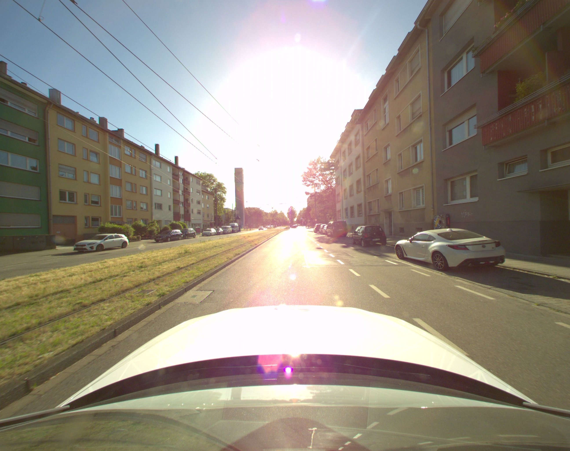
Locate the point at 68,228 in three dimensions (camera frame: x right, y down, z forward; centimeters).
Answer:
(-2579, 44, 2494)

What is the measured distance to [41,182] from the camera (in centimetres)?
2219

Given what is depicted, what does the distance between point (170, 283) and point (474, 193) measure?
46.1 feet

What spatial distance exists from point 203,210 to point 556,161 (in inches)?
2608

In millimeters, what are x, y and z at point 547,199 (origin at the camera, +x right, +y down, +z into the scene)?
(9314, -869, 7685)

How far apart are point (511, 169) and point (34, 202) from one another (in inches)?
1468

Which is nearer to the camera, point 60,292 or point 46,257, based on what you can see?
point 60,292

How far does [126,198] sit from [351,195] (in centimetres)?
3499

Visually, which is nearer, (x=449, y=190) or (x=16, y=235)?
(x=449, y=190)

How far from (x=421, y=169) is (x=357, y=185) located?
14427mm

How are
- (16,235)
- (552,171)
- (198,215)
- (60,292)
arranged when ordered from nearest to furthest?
(60,292), (552,171), (16,235), (198,215)

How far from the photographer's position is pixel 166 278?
18.8 feet

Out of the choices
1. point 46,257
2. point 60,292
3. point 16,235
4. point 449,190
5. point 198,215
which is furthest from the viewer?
point 198,215

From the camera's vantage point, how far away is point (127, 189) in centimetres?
3397

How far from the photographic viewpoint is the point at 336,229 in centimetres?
2515

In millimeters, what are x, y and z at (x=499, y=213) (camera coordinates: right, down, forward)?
(9043, -435, 9177)

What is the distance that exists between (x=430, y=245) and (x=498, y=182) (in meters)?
4.99

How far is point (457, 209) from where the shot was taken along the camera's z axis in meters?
11.5

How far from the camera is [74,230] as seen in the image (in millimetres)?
25610

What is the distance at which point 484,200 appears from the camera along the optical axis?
32.4 ft

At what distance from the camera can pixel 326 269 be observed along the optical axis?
7.49 m

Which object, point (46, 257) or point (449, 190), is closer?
point (449, 190)

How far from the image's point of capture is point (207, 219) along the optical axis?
67.2m
